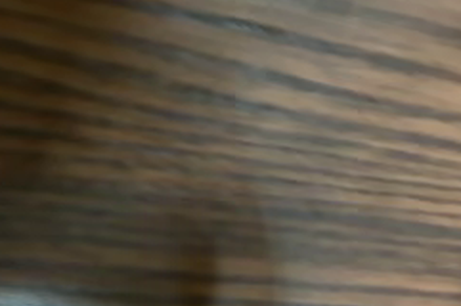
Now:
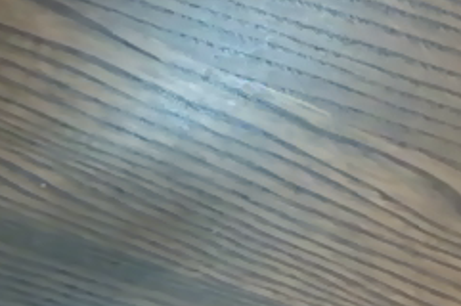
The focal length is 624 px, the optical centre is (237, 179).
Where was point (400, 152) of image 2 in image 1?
out of view
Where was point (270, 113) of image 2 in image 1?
out of view
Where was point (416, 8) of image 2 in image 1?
out of view
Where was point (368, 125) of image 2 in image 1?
out of view
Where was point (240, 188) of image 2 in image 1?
out of view
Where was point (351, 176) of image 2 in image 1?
out of view
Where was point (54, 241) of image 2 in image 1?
out of view
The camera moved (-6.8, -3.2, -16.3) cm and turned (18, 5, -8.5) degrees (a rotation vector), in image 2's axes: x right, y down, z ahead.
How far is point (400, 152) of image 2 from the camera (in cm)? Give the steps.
Match in image 1: out of view, so can't triangulate
Depth ≈ 23.8 cm
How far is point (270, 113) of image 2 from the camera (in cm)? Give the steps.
Match in image 1: out of view, so can't triangulate
Depth ≈ 22.3 cm
